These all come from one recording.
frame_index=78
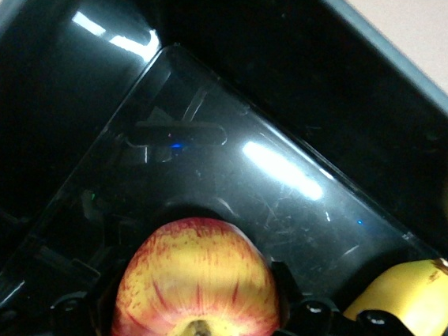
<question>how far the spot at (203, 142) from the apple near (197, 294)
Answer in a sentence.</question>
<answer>A straight line from the spot at (203, 142) to the apple near (197, 294) would be 8.2 centimetres long.</answer>
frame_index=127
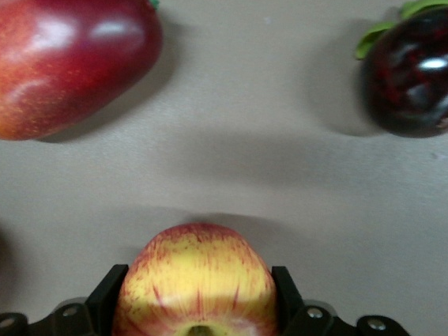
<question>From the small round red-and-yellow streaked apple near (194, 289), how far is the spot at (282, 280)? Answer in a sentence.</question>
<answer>In the real scene, the small round red-and-yellow streaked apple near (194, 289) and the spot at (282, 280) are separated by 4.6 centimetres, point to point.</answer>
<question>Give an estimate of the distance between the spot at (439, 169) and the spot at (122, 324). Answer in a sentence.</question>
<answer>Between the spot at (439, 169) and the spot at (122, 324), the distance is 18.9 centimetres.</answer>
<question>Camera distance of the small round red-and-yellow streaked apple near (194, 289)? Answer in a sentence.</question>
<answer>The distance between the lens and the small round red-and-yellow streaked apple near (194, 289) is 11.1 centimetres.</answer>
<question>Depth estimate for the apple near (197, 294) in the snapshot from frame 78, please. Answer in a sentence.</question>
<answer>Along the camera's viewing axis, the apple near (197, 294) in the snapshot from frame 78 is 11.4 centimetres out.</answer>
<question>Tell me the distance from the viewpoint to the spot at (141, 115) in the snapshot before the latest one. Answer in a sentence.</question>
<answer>The distance from the camera to the spot at (141, 115) in the snapshot before the latest one is 16.4 centimetres.</answer>
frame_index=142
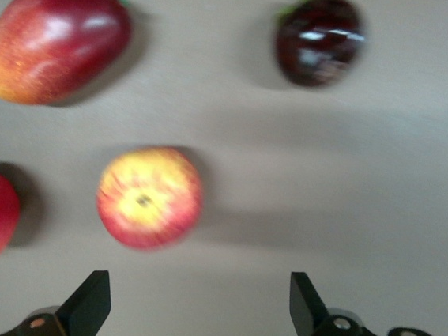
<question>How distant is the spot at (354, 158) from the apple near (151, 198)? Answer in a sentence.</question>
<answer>In the real scene, the apple near (151, 198) and the spot at (354, 158) are separated by 16.9 centimetres, point to point.</answer>
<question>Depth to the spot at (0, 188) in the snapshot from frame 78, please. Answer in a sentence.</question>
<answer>Relative to the camera, the spot at (0, 188) in the snapshot from frame 78 sits at a depth of 10.8 centimetres.</answer>
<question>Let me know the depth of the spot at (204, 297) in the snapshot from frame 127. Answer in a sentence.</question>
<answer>The distance between the lens and the spot at (204, 297) in the snapshot from frame 127 is 11.1 centimetres.</answer>
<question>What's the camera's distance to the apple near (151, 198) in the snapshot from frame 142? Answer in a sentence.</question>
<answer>The apple near (151, 198) in the snapshot from frame 142 is at a depth of 20.0 centimetres.</answer>
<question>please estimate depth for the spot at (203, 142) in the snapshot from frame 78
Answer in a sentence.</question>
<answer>Measured from the camera, the spot at (203, 142) in the snapshot from frame 78 is 16.9 centimetres away.</answer>
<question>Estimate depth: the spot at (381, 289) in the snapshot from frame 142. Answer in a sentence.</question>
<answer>The spot at (381, 289) in the snapshot from frame 142 appears at a camera distance of 27.8 centimetres.</answer>
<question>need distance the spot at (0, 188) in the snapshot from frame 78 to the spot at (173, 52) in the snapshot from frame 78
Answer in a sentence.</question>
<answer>The 3D distance between the spot at (0, 188) in the snapshot from frame 78 and the spot at (173, 52) in the snapshot from frame 78 comes to 10.3 centimetres.</answer>
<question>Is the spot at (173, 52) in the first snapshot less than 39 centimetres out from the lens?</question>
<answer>Yep.</answer>
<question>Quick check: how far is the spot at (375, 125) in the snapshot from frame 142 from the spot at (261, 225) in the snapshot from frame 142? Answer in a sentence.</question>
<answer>Measured point to point, the spot at (375, 125) in the snapshot from frame 142 and the spot at (261, 225) in the snapshot from frame 142 are 12.6 centimetres apart.</answer>
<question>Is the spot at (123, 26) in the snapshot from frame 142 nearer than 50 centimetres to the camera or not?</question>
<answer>Yep.</answer>
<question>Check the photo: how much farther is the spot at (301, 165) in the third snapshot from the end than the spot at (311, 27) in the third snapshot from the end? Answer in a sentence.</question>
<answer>Behind the spot at (311, 27) in the third snapshot from the end, at a greater camera distance, sits the spot at (301, 165) in the third snapshot from the end, by 9.3 centimetres.</answer>
